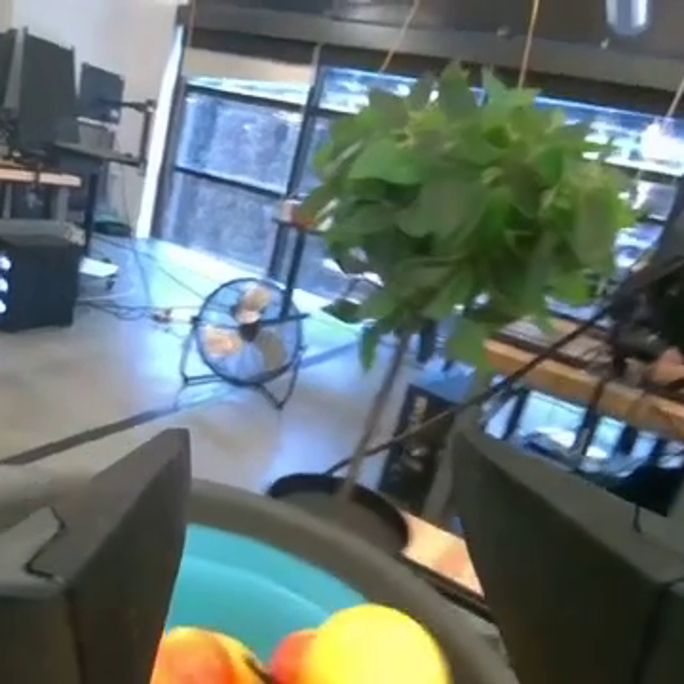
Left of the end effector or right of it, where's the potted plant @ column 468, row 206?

Right

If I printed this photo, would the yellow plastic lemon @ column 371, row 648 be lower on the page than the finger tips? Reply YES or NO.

YES

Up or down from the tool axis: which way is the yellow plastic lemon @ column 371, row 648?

Down

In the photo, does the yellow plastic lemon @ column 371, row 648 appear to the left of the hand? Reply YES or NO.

NO

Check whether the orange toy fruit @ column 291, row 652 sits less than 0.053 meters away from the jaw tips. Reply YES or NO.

NO

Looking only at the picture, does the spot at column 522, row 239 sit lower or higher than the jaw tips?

Higher

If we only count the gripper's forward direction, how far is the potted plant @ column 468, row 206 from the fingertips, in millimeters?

243 millimeters

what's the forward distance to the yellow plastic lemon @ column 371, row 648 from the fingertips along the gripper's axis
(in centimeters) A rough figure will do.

4 centimeters

